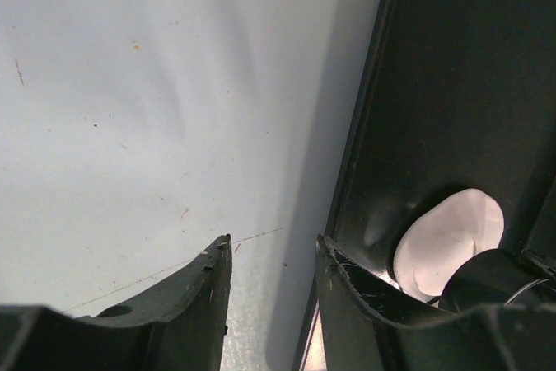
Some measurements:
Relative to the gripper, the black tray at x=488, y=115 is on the right.
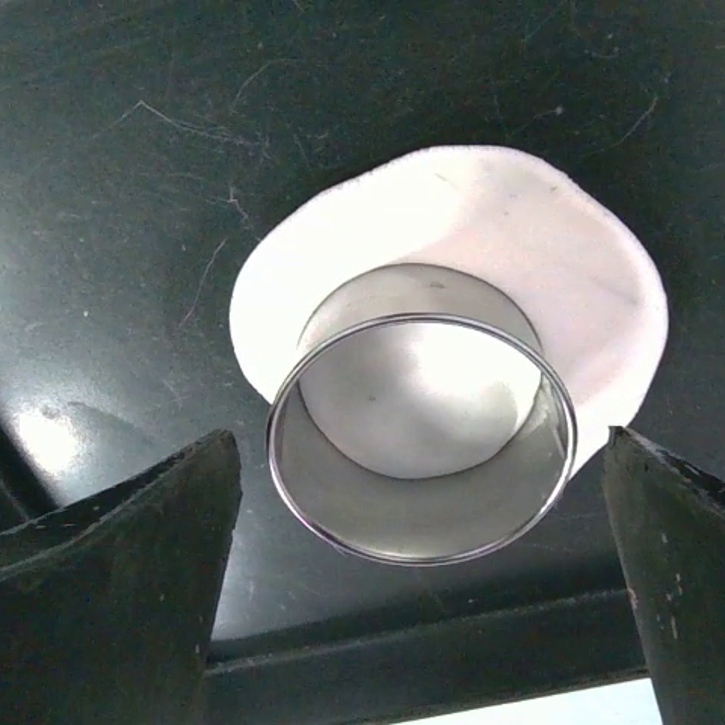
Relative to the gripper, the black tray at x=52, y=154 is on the left.
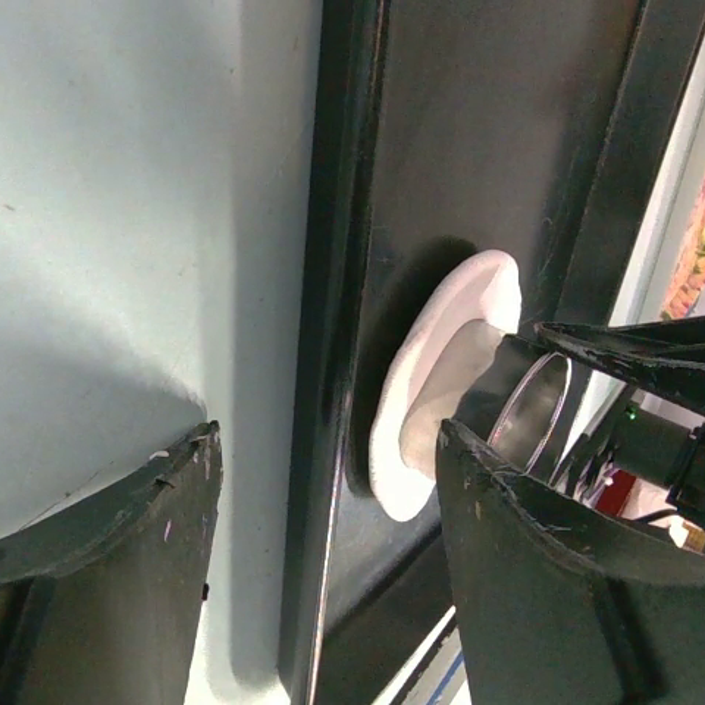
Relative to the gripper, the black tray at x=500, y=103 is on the right.
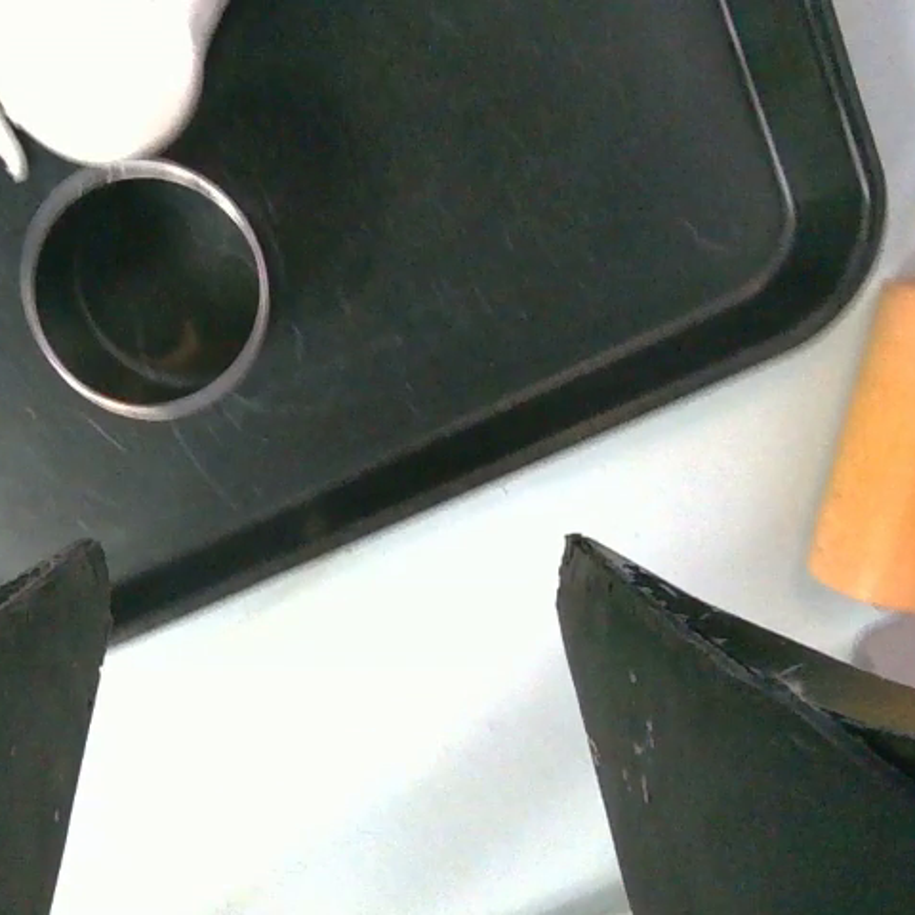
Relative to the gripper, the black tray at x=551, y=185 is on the right.
